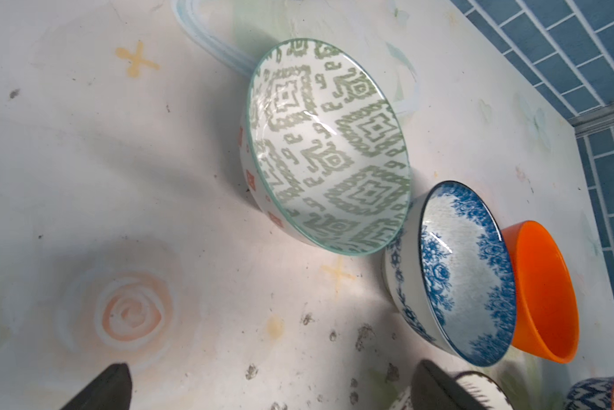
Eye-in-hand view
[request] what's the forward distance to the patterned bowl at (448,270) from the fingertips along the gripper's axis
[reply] Approx. 5.1 inches.
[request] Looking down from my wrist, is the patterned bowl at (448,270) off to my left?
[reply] No.
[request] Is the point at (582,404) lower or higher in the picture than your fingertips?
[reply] Lower.
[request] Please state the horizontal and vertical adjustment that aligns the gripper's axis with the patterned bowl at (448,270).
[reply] 5.8 inches right; 2.9 inches down.
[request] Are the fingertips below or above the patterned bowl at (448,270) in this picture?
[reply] Below.
